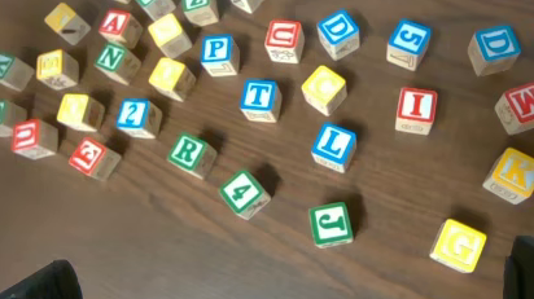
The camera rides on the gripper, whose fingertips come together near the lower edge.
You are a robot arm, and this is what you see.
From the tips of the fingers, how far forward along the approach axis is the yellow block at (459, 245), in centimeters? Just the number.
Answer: 17.8
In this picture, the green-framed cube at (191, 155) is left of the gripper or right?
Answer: left
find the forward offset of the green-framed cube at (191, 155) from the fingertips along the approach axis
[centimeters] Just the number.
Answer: 26.6
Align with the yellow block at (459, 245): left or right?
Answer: right
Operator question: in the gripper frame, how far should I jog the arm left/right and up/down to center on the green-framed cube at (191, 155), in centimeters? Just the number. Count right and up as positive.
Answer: [-8.3, -10.7]
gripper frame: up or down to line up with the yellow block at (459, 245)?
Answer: down
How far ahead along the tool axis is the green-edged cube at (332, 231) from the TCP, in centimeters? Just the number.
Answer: 20.0
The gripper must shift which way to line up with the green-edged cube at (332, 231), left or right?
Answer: right
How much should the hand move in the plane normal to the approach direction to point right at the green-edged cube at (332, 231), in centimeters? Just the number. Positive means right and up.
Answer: [4.0, -13.9]
